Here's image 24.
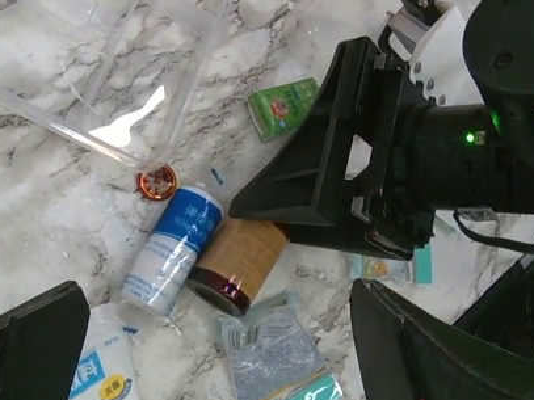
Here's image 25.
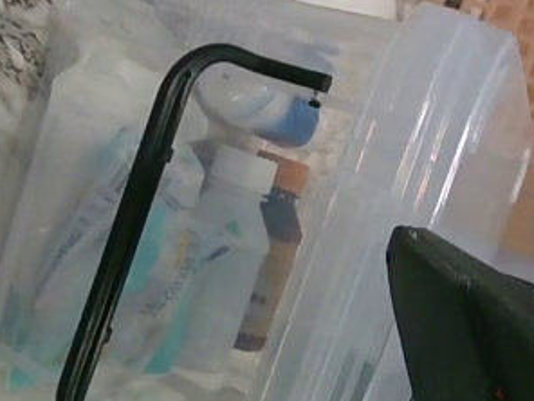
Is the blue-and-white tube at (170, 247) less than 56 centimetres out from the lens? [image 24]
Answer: Yes.
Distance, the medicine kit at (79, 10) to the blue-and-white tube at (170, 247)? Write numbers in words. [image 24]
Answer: Seventeen centimetres.
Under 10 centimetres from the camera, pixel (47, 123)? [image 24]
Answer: No.
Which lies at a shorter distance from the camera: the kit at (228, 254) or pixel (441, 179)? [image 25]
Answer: Pixel (441, 179).
